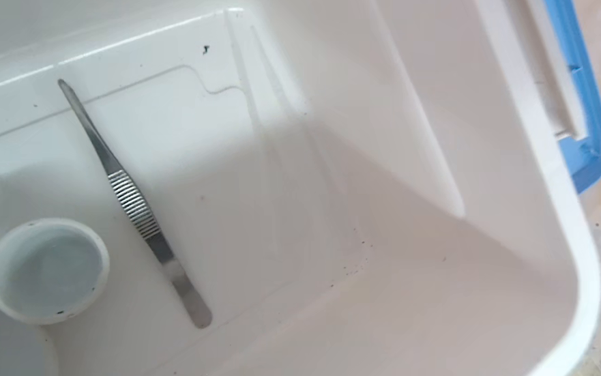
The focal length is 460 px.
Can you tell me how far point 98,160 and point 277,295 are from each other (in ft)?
0.394

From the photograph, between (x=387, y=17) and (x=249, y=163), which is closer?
(x=387, y=17)

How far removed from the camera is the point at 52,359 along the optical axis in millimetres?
254

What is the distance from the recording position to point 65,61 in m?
0.283

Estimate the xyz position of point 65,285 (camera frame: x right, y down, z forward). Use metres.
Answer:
(-0.104, 0.043, 0.248)

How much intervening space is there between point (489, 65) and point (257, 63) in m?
0.179

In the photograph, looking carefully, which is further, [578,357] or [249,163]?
[249,163]

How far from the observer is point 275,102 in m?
0.307

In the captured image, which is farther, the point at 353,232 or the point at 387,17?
the point at 353,232

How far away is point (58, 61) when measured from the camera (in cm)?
28.2

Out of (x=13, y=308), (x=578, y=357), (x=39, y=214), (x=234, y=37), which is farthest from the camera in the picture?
(x=234, y=37)

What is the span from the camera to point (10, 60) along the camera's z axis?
27.5 cm

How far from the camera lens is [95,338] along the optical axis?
0.910 ft

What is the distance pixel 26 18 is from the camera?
0.233 m

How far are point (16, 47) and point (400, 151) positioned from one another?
192 mm

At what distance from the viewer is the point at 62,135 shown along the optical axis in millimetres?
280

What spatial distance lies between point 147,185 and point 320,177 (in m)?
0.099

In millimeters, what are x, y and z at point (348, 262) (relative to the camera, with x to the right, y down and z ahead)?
(35, 47, 312)

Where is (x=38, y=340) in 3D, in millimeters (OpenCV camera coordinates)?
(-117, 68, 253)

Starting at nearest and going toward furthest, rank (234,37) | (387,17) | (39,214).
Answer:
(387,17), (39,214), (234,37)

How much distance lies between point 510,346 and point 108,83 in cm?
24.4

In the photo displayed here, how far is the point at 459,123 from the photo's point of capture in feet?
0.583

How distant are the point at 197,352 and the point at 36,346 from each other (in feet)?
0.245
